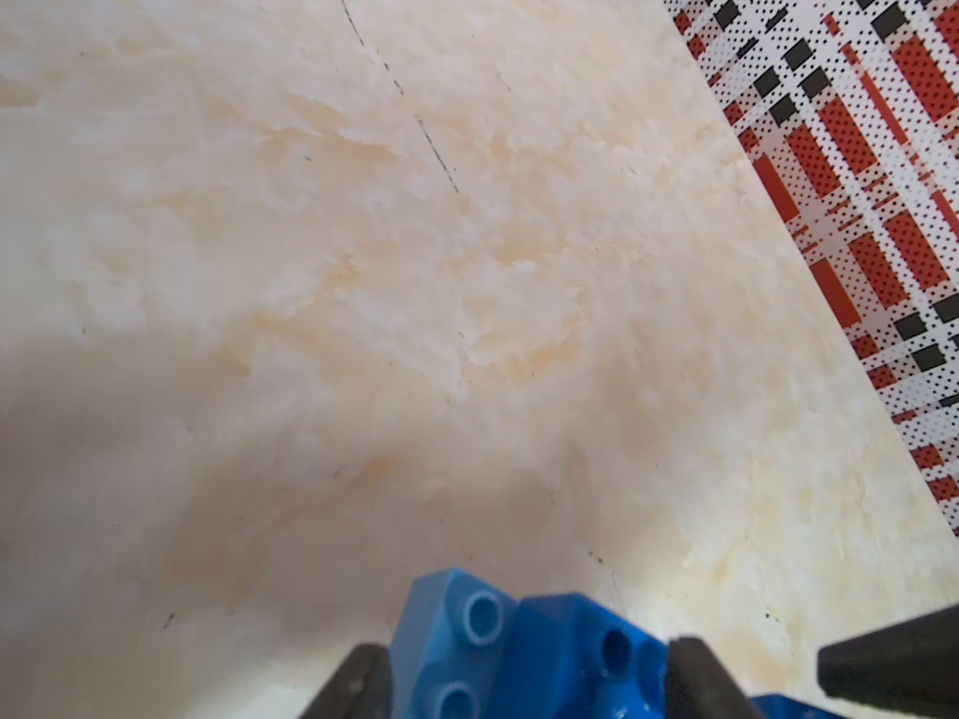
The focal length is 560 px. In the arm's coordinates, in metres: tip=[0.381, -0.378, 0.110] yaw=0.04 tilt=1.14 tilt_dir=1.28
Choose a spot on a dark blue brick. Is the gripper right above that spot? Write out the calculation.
Dark blue brick: at (582, 715)
Going straight down, the gripper lands at: (474, 675)
Gap right in the image ≈ 0.014 m
Gap up in the image ≈ -0.006 m
Image right, in the arm's axes = (cos(yaw), sin(yaw)) = (cos(0.04), sin(0.04)) = (0.999, 0.040)
Image up, in the arm's axes = (-sin(yaw), cos(yaw)) = (-0.040, 0.999)
Move = gap right × image right + gap up × image up = 0.014 × (0.999, 0.040) + (-0.006) × (-0.040, 0.999) = (0.014, -0.005) m
Goal = tip + move = (0.381, -0.378) + (0.014, -0.005) = (0.395, -0.383) m
Distance to move = √(0.014² + (-0.005)²) = 0.015 m
Lined up (within 0.02 m)? 0.015 < 0.02, so yes
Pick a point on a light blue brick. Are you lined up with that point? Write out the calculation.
Light blue brick: at (451, 672)
Going straight down, the gripper lands at: (474, 675)
Gap right in the image ≈ -0.004 m
Gap up in the image ≈ 0.001 m
Image right, in the arm's axes = (cos(yaw), sin(yaw)) = (cos(0.04), sin(0.04)) = (0.999, 0.040)
Image up, in the arm's axes = (-sin(yaw), cos(yaw)) = (-0.040, 0.999)
Move = gap right × image right + gap up × image up = -0.004 × (0.999, 0.040) + 0.001 × (-0.040, 0.999) = (-0.004, 0.001) m
Goal = tip + move = (0.381, -0.378) + (-0.004, 0.001) = (0.377, -0.377) m
Distance to move = √((-0.004)² + 0.001²) = 0.004 m
Lined up (within 0.02 m)? 0.004 < 0.02, so yes
